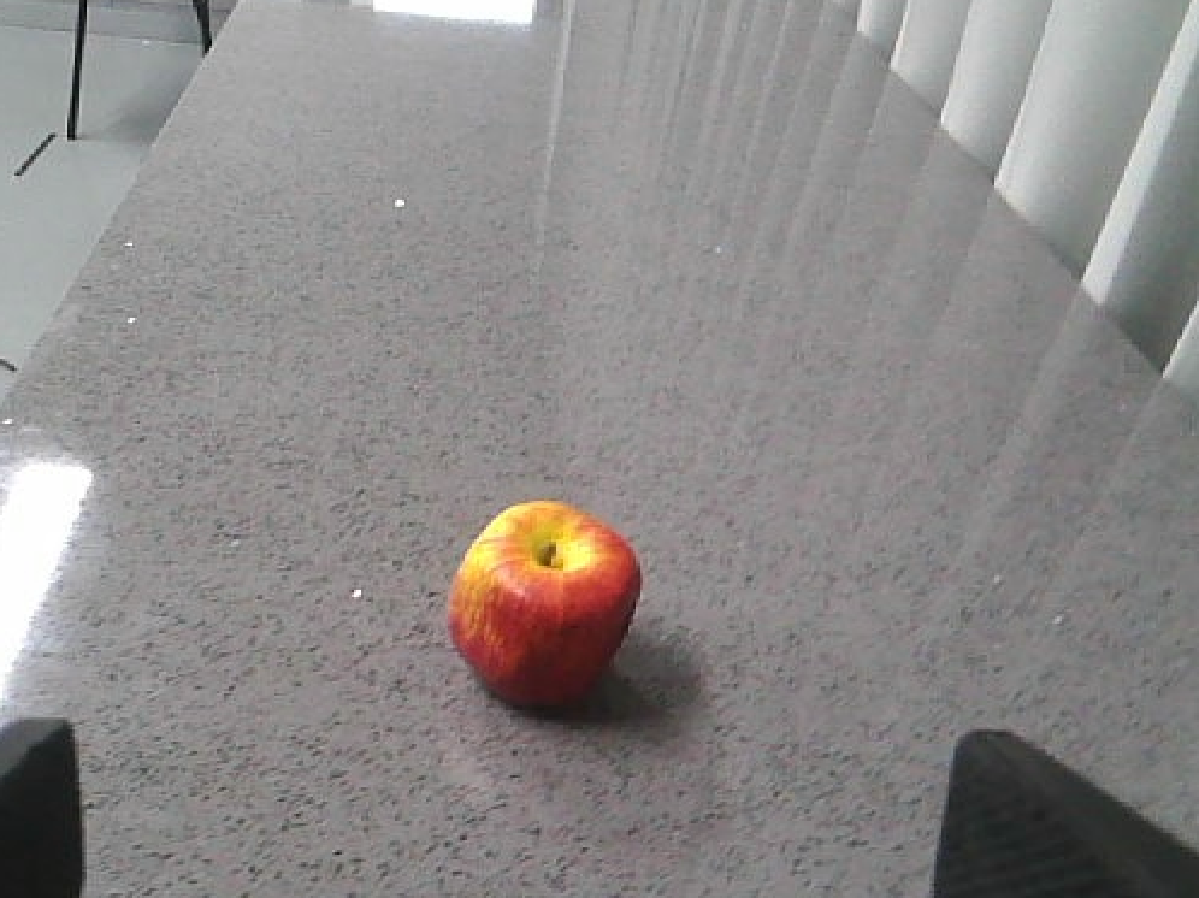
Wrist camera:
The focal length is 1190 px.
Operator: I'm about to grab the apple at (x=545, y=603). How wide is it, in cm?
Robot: 6.6 centimeters
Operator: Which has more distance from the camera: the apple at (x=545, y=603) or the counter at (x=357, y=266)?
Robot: The counter
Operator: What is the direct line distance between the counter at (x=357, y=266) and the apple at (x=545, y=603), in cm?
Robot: 40.0 centimeters
